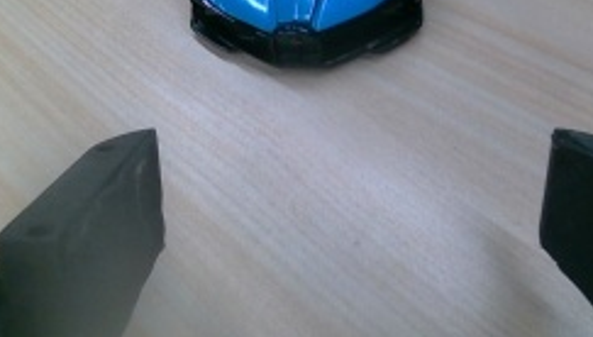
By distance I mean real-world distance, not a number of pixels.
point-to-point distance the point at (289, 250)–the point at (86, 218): 64mm
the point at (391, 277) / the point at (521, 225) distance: 32mm
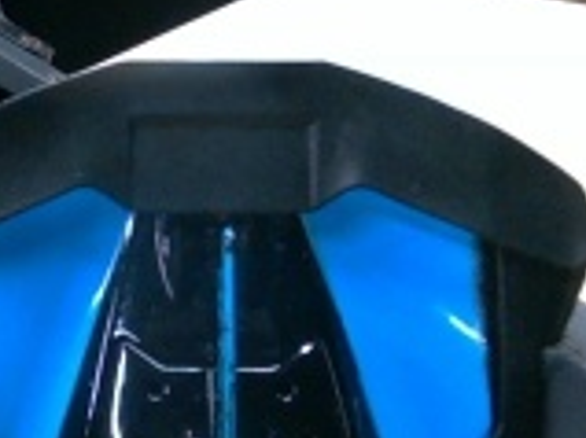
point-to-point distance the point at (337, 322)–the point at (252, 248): 11mm
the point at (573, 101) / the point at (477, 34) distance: 97mm
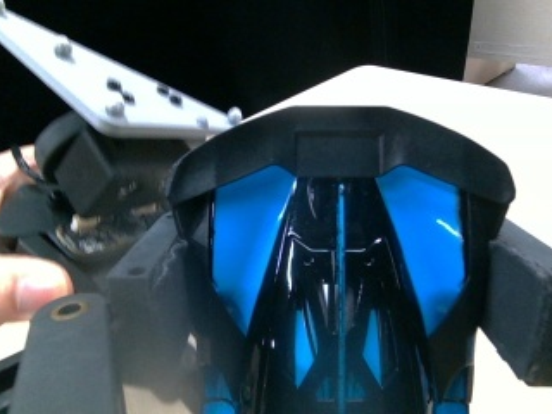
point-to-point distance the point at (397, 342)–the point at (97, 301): 57mm
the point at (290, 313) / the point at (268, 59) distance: 1005mm
